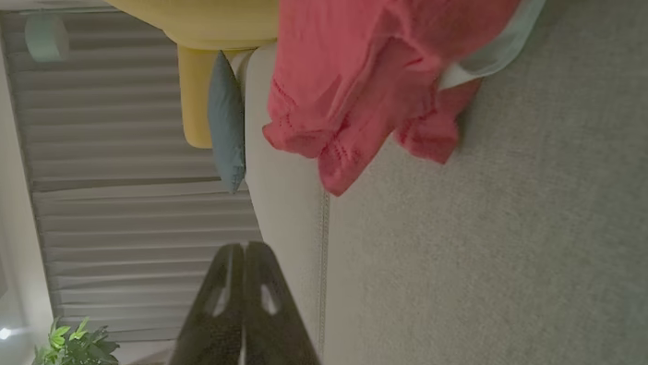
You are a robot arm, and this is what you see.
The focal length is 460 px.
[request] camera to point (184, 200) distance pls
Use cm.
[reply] 393.7 centimeters
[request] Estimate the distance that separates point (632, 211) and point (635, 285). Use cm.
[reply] 2.1 centimeters
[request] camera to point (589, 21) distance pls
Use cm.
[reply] 15.4 centimeters
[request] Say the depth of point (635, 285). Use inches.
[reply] 5.6 inches
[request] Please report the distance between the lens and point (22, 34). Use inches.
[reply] 130.2 inches
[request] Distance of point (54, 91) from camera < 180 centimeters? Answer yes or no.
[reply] no
